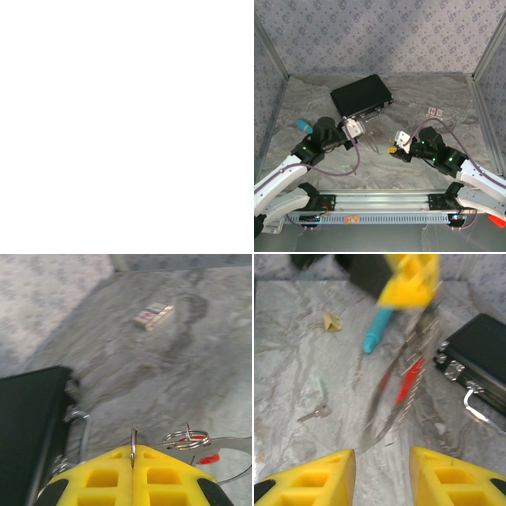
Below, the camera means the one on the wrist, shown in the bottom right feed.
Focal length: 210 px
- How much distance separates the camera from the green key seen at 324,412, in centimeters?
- 33.6cm
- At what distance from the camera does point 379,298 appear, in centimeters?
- 15.4cm
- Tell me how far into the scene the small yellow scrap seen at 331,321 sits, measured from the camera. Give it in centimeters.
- 45.7cm
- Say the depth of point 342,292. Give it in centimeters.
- 58.4cm
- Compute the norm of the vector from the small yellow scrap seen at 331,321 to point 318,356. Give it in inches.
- 3.7in
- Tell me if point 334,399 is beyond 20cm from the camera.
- Yep
